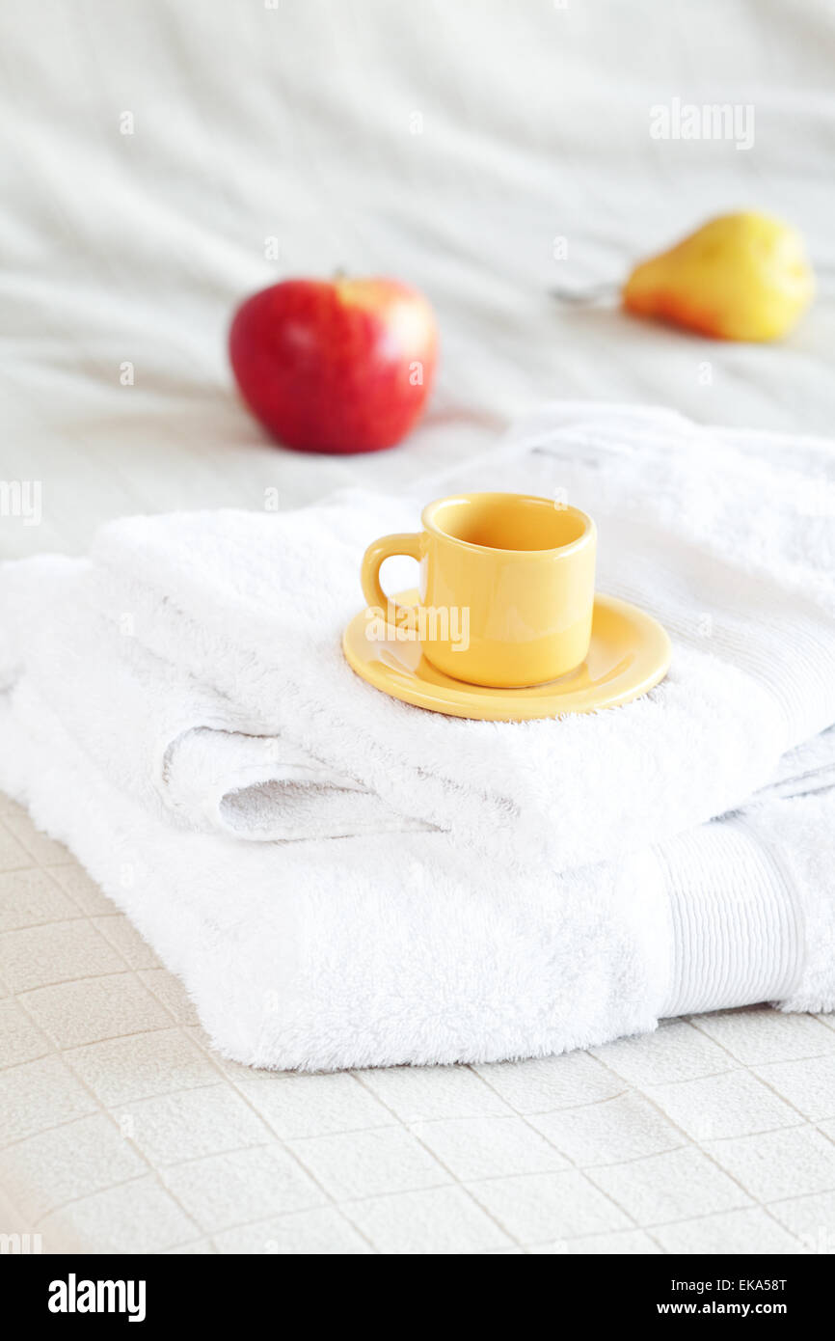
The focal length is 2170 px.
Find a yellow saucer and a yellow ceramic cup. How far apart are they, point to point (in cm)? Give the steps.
Yellow saucer: at (576, 691), depth ≈ 77.5 cm
Yellow ceramic cup: at (497, 588), depth ≈ 77.0 cm
Gap in the image plane ≈ 4.6 cm
Depth gap = 77.5 - 77.0 = 0.5 cm
Straight-line distance = √(gap in the image plane² + depth gap²) = √(4.6² + 0.5²) = 4.6 cm
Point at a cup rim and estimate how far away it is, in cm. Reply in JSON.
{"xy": [498, 549], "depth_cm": 78.7}
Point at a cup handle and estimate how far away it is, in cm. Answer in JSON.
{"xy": [374, 566], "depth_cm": 80.7}
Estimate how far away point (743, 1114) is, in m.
0.752
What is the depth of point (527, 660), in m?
0.778
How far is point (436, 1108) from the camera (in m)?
0.742
